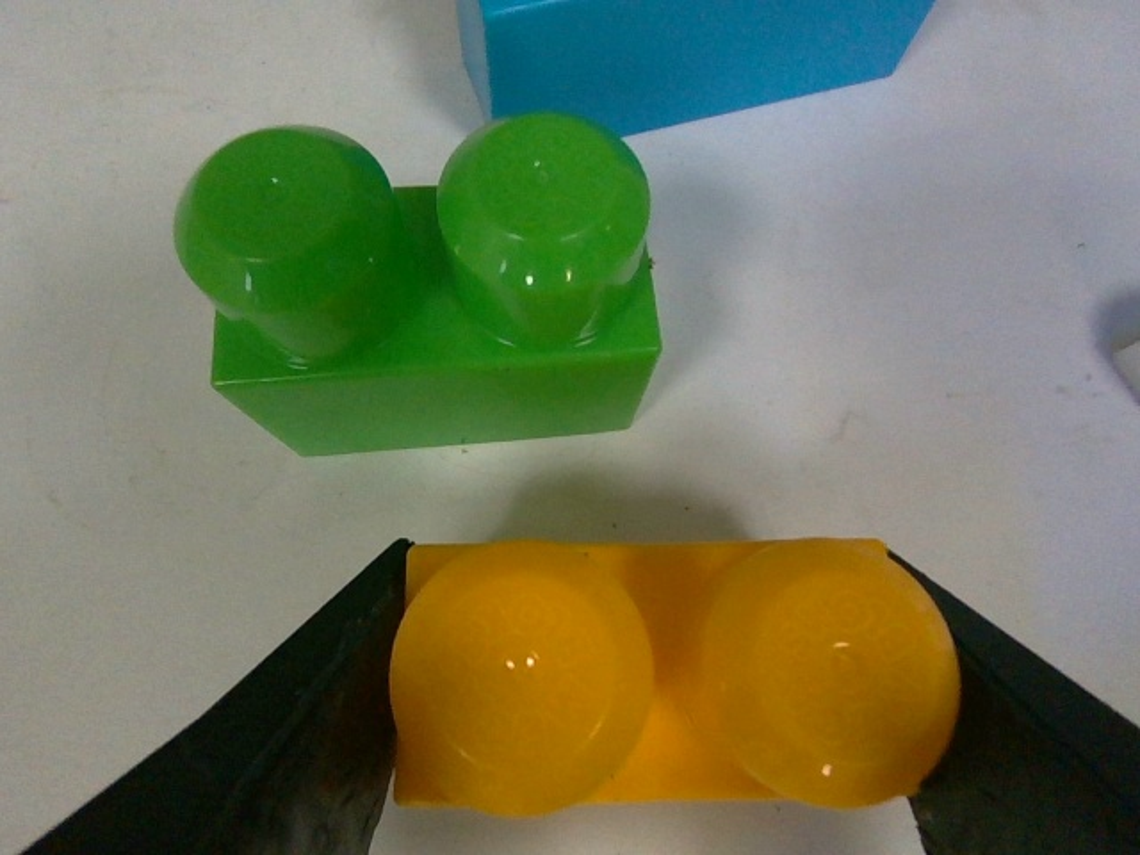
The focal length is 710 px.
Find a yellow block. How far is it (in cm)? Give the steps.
Location: (781, 668)
Opposite edges: (390, 682), (955, 666)
Size in pixels = sqrt((955 - 390)^2 + (682 - 666)^2) = 565 px
Physical size ≈ 5.7 cm
Distance from the camera = focal length * physical size / size in pixels = 710 * 5.7 / 565 = 7.2 cm
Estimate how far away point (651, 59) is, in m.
0.133
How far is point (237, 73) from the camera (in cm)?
15.7
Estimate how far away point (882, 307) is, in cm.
14.5
